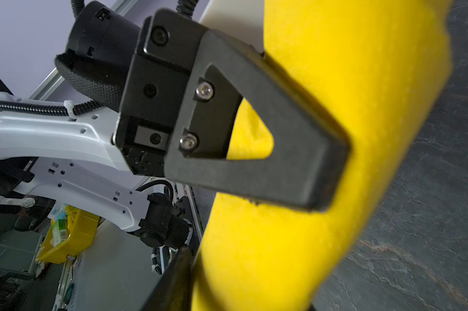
Move the end effector until it points at the roll at (333, 109) — how far in each direction, sideways and vertical? Give it in cm. Round it. Just the number. Count right and up as positive.
(2, 7)

